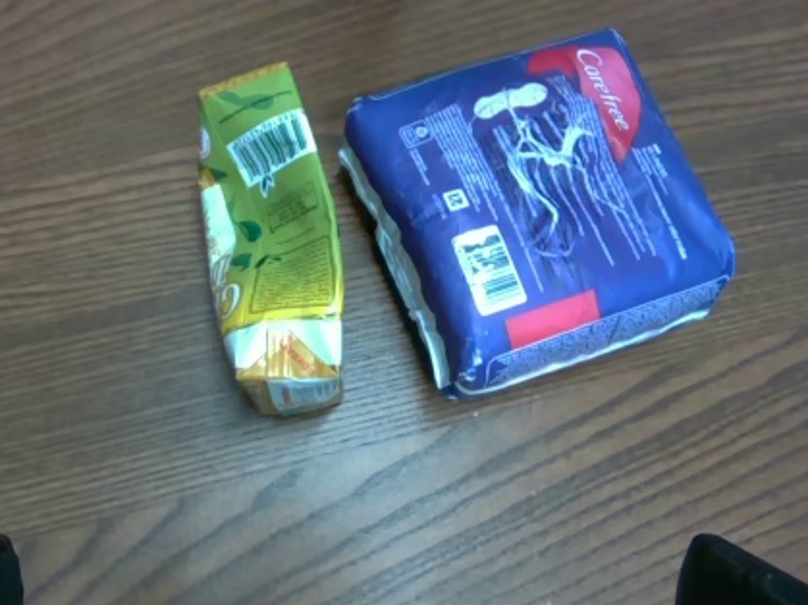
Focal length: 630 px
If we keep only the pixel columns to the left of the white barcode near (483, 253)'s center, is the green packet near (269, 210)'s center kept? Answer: yes
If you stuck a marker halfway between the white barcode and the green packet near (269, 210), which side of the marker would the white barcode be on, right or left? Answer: right
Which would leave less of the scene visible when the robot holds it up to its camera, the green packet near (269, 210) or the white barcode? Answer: the green packet
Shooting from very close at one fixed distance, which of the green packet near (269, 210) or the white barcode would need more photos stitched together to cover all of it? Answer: the green packet
